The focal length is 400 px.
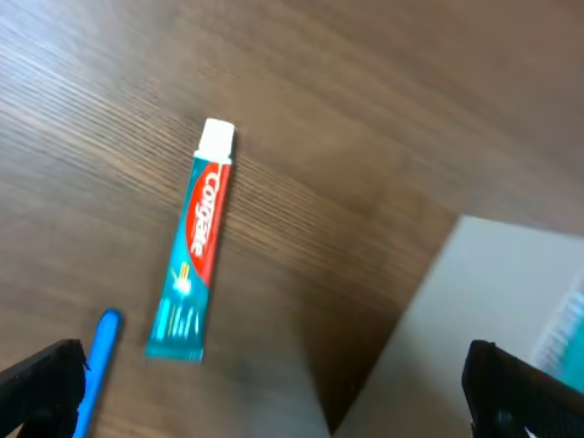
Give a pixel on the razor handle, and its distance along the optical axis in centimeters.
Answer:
(96, 370), 22.0 centimeters

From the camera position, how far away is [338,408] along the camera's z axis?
277 millimetres

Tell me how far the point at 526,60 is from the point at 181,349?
30.0 centimetres

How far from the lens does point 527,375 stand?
75 millimetres

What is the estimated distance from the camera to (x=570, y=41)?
0.287 meters

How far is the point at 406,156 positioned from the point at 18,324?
0.256 metres

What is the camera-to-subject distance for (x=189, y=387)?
24.7cm

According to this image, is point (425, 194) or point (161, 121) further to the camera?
point (425, 194)

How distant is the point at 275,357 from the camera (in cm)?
26.0

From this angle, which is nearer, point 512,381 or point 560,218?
point 512,381

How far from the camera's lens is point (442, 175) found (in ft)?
0.898

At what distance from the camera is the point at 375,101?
254mm

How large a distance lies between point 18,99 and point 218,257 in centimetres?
13.7

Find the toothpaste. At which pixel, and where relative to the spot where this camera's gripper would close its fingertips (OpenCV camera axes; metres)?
(200,245), offset (-0.047, -0.019, 0.124)

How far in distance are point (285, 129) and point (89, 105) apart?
0.111 m

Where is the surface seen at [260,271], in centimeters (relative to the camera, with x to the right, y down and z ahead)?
(-2.0, 3.3, 24.9)

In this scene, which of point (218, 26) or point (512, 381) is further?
point (218, 26)

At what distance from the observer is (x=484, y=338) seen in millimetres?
213

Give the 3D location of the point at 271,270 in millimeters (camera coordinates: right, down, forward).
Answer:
(-13, 33, 251)
